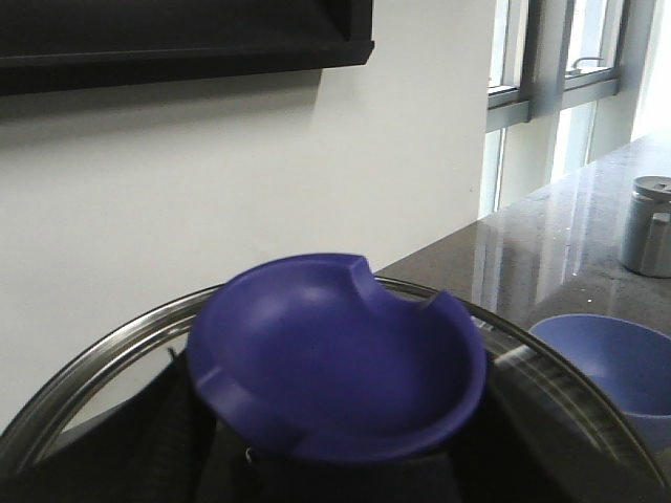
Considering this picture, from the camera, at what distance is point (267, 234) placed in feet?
1.859

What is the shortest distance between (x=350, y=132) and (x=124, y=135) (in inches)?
10.74

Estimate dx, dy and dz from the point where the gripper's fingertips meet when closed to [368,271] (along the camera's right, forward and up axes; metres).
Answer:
(0.008, 0.011, 0.023)

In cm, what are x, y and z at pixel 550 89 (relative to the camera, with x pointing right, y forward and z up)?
(63.5, 153.9, 41.7)

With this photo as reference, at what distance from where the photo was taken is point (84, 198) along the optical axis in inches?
16.36

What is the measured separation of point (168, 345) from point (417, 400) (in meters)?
0.050

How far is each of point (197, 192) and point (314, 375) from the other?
0.407 metres

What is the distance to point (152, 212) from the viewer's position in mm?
461

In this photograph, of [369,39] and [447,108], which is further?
[447,108]

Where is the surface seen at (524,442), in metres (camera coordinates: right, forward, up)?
(0.033, 0.091, -0.037)

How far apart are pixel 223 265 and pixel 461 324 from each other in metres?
0.448

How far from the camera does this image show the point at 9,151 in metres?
0.370

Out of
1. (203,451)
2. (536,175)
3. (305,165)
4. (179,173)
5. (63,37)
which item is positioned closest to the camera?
(203,451)

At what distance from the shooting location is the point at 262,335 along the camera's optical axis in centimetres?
11.1

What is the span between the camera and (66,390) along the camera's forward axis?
0.148 m

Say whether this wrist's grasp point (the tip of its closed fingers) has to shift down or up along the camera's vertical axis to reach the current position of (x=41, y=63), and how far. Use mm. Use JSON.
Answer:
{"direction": "up", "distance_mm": 132}

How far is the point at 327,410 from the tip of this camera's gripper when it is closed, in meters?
0.015

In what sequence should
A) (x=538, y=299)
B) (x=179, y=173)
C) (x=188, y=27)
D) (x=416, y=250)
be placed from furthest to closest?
(x=416, y=250) > (x=538, y=299) > (x=179, y=173) > (x=188, y=27)

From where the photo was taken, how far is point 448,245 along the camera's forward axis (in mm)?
815

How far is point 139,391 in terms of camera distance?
0.087 meters

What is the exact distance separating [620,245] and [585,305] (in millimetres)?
211

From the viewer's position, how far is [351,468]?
0.276ft

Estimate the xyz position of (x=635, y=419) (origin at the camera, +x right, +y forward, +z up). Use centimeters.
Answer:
(22.4, 38.9, -14.1)

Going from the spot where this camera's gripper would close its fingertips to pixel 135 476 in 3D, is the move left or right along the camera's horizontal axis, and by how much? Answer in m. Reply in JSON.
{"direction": "left", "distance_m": 0.033}

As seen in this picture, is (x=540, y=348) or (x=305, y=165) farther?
(x=305, y=165)

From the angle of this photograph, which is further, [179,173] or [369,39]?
[369,39]

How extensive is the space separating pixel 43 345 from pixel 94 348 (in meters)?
0.321
